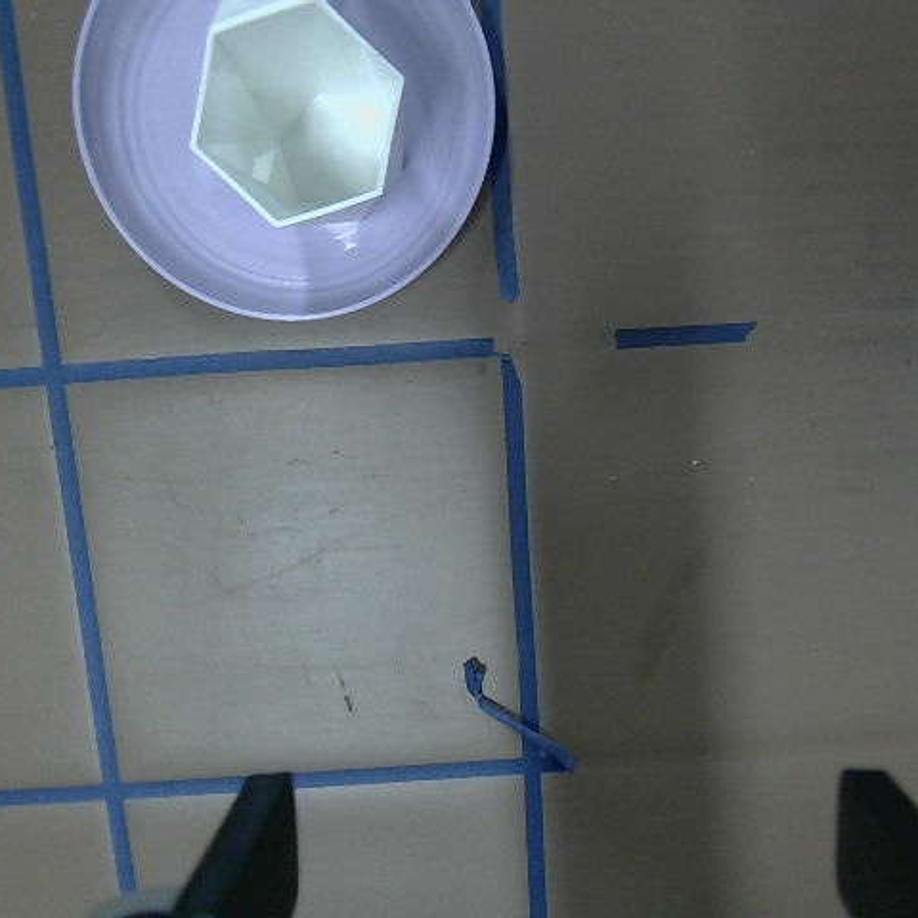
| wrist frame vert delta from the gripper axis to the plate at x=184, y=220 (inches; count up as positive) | 5.8 |
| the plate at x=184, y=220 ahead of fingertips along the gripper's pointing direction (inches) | 11.9 |
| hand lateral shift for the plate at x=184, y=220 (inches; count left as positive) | 6.8 |
